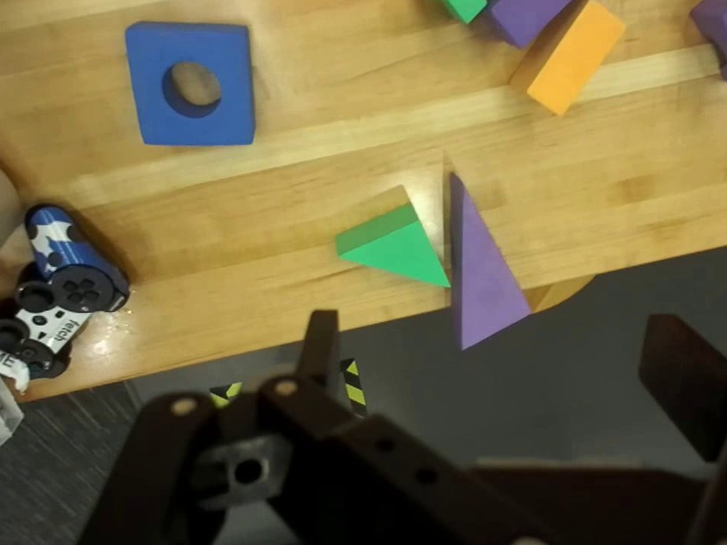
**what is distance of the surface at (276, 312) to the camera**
52 cm

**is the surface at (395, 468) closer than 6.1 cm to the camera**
No

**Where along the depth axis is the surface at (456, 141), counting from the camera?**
45 cm

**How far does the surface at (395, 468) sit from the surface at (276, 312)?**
44 cm

